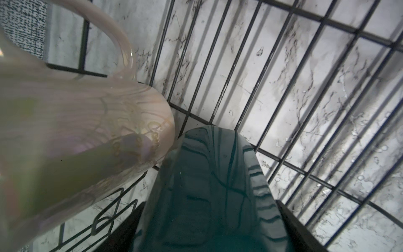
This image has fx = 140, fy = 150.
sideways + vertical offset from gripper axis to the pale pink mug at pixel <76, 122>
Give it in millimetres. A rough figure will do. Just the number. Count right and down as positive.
[-64, -59]
